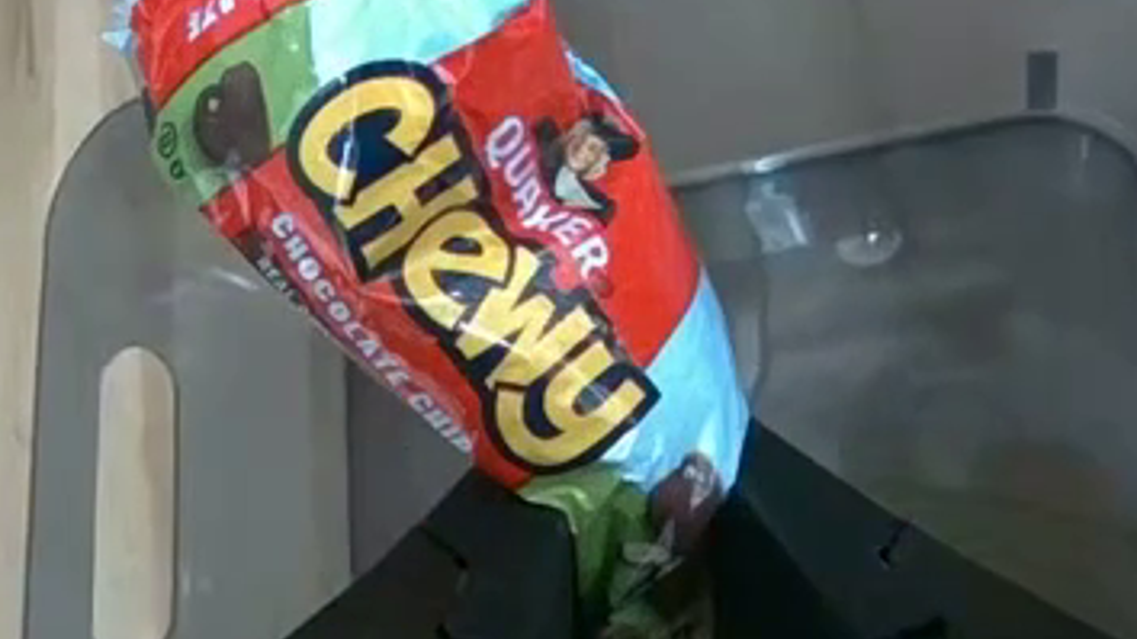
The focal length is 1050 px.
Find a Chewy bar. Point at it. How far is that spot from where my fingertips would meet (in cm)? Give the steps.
Where the fingertips would meet: at (650, 448), depth ~ 10.9 cm
Chewy bar: at (415, 149), depth ~ 7.4 cm
Forward = object depth - fingertip depth = 7.4 - 10.9 = -3.5 cm
Right of the fingertips ~ -2.0 cm
Down from the fingertips ~ -2.7 cm
Straight-line distance = sqrt(forward**2 + right**2 + down**2) = sqrt((-3.5)**2 + (-2.0)**2 + (-2.7)**2) = 4.9 cm
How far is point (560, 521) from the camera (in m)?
0.077
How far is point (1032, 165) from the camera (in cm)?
19.4
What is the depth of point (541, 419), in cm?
7.9
